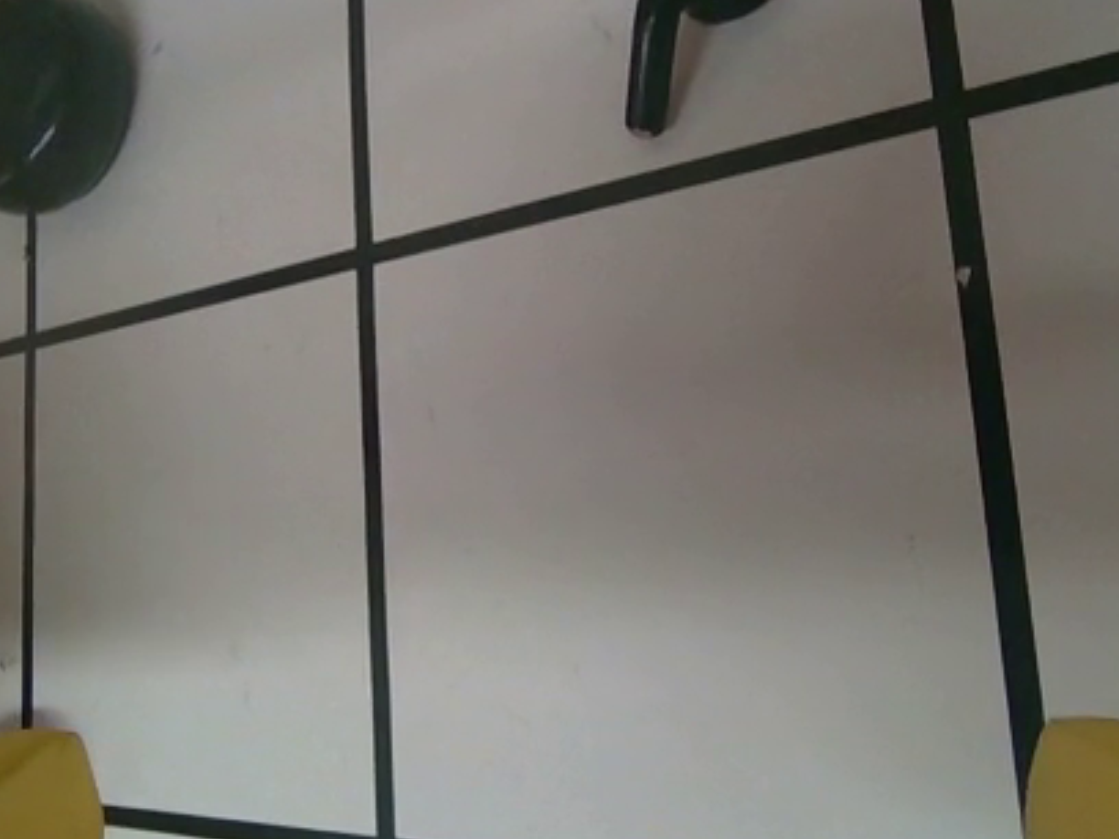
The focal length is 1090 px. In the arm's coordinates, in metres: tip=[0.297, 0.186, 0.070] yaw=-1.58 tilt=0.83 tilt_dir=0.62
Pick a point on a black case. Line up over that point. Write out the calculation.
Black case: at (37, 97)
Where the gripper would land: (806, 704)
Offset right in the picture ≈ -0.145 m
Offset up in the picture ≈ 0.115 m
Picture right, in the arm's axes = (cos(yaw), sin(yaw)) = (cos(-1.58), sin(-1.58)) = (-0.009, -1.000)
Picture up, in the arm's axes = (-sin(yaw), cos(yaw)) = (1.000, -0.009)
Move = offset right · picture right + offset up · picture up = -0.145 · (-0.009, -1.000) + 0.115 · (1.000, -0.009) = (0.116, 0.144) m
Target = tip + move = (0.297, 0.186) + (0.116, 0.144) = (0.413, 0.330) m
Distance to move = √(0.116² + 0.144²) = 0.185 m
Lined up to begin with (within 0.02 m)? 0.185 ≥ 0.02, so no
